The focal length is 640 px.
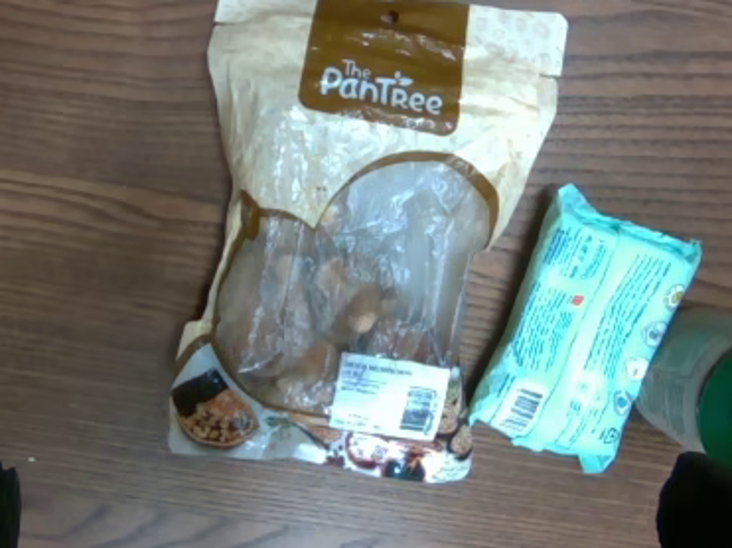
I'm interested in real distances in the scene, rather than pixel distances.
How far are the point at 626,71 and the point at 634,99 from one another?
0.014 metres

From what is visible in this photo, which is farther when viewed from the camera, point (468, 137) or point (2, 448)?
point (2, 448)

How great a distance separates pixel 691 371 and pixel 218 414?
209mm

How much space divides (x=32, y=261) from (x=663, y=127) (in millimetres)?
313

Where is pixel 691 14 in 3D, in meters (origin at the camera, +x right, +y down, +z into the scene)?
(0.155, -0.124, 0.315)

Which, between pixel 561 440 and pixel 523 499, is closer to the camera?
pixel 561 440

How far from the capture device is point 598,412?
1.031ft

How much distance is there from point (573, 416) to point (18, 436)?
27.2 cm

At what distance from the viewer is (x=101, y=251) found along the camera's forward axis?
300mm

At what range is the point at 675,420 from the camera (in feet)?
0.971

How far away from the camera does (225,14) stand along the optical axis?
28.1 centimetres

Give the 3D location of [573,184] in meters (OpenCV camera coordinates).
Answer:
(0.101, -0.044, 0.321)

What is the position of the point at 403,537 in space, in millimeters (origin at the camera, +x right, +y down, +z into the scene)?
(19, 138, 340)

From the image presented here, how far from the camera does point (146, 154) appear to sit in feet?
0.970

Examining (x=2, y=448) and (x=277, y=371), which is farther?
(x=2, y=448)

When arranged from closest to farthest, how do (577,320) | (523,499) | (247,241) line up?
1. (247,241)
2. (577,320)
3. (523,499)

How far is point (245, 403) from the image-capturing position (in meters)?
0.293

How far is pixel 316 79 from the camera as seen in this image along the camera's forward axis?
10.66 inches

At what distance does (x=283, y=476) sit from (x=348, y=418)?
0.062 metres

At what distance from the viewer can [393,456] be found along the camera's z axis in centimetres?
30.5

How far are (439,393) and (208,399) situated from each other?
0.344 ft

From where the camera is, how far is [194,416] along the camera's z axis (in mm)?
290

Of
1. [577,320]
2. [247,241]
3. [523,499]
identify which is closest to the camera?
[247,241]
